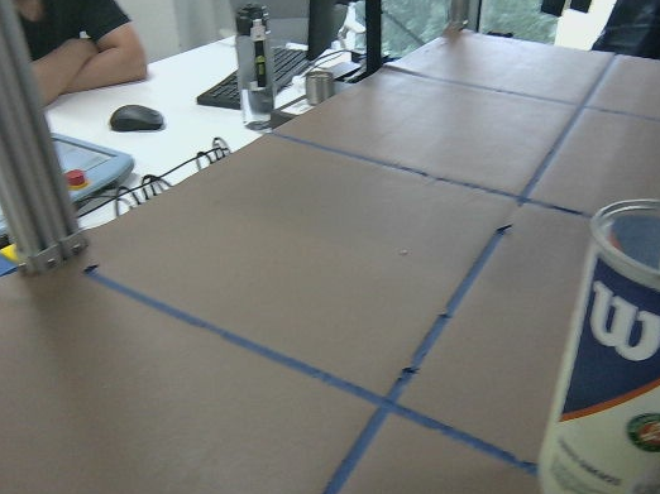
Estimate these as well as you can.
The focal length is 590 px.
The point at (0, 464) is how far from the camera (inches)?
~16.4 in

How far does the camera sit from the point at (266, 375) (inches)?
~19.3 in

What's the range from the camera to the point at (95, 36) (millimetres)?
~1312 mm

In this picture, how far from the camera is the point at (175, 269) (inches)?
~24.3 in

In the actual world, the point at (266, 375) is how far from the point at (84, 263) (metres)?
~0.259 m

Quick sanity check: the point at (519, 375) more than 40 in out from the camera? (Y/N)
N

